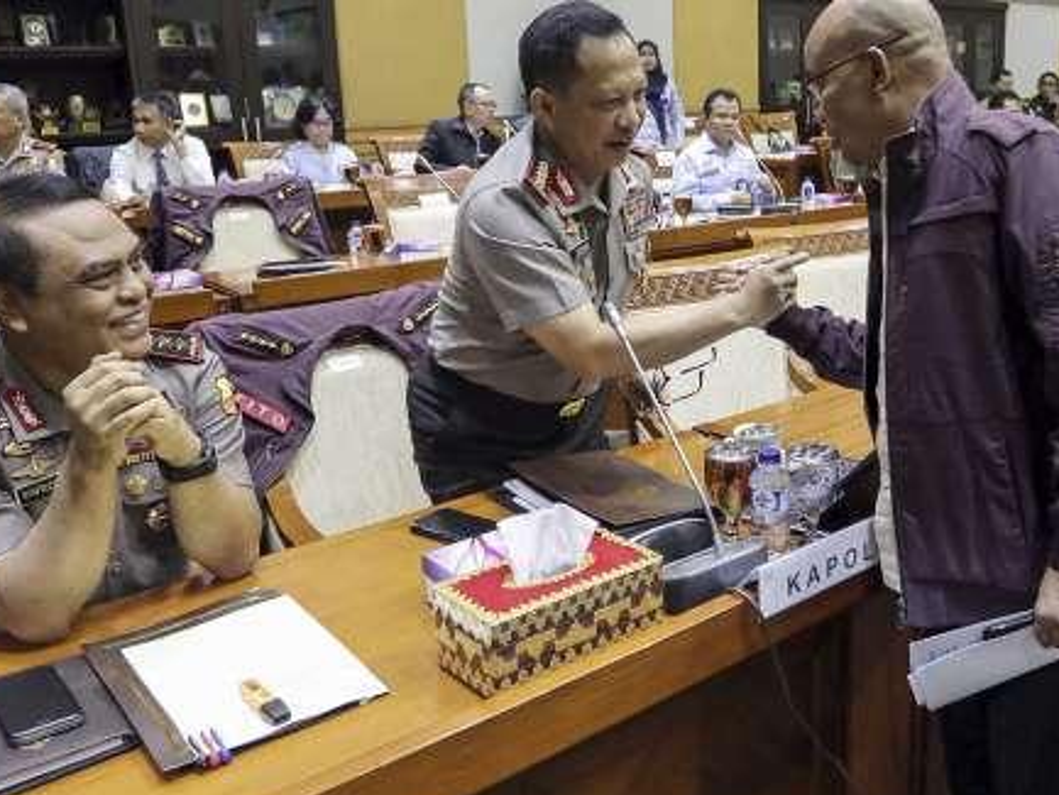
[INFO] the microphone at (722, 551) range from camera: 2.01 metres
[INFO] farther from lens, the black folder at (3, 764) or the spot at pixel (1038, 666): the spot at pixel (1038, 666)
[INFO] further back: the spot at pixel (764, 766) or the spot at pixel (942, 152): the spot at pixel (764, 766)
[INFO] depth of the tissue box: 1.77 metres
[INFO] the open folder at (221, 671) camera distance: 1.81 metres
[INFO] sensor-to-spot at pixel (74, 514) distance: 1.89 metres
